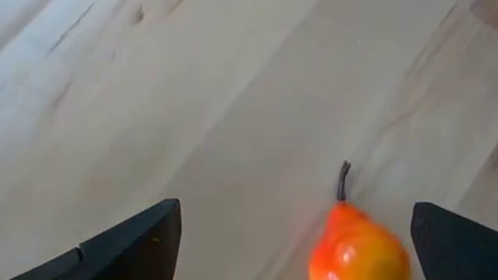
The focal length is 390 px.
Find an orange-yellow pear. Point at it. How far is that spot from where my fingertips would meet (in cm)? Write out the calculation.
Where the fingertips would meet: pixel (299, 225), depth: about 11.0 cm
Orange-yellow pear: pixel (358, 265), depth: about 10.9 cm
Ahead = object depth - fingertip depth = 10.9 - 11.0 = -0.1 cm
Right of the fingertips: about 1.7 cm
Down from the fingertips: about 1.1 cm
Distance = sqrt(ahead^2 + right^2 + down^2) = sqrt((-0.1)^2 + 1.7^2 + 1.1^2) = 2.0 cm
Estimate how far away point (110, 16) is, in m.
0.153
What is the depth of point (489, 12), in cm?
15.4
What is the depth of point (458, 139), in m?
0.144
